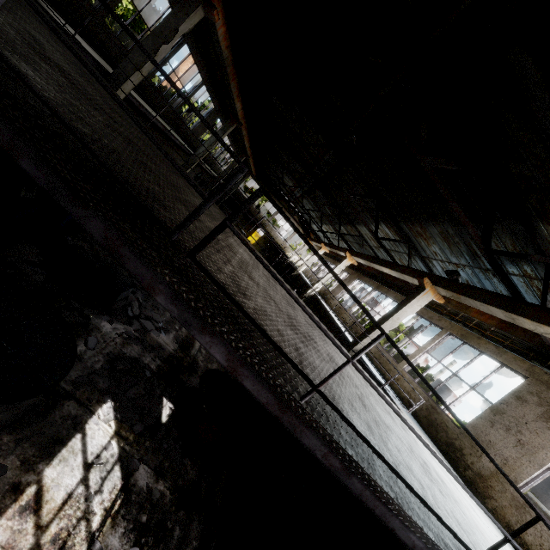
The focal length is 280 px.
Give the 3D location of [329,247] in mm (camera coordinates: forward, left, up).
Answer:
(26844, -5327, 2726)

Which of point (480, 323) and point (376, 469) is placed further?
point (480, 323)

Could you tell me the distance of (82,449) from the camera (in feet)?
14.6

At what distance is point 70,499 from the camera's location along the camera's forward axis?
389cm

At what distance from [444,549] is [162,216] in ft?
10.4

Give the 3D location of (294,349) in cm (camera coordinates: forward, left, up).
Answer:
(253, -18, -68)

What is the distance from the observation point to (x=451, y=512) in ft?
10.3

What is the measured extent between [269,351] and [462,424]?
4.33ft

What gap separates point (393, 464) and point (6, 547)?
4.39m

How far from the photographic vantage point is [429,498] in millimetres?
2695

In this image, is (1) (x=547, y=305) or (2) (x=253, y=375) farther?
(1) (x=547, y=305)

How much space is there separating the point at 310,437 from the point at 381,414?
109 inches

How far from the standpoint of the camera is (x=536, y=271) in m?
7.89

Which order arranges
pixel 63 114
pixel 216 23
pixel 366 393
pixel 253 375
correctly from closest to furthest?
pixel 253 375 < pixel 63 114 < pixel 366 393 < pixel 216 23

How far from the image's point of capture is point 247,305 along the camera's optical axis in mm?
2285

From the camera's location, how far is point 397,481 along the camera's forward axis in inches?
86.5

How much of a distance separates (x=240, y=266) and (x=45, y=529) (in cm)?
416

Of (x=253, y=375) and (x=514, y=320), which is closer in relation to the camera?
(x=253, y=375)

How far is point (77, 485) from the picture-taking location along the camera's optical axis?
13.3 feet

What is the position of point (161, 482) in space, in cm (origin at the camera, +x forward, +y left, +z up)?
(515, 212, -389)

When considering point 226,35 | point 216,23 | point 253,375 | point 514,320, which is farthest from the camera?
point 226,35

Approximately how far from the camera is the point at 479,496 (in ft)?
23.3

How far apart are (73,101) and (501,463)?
1124cm
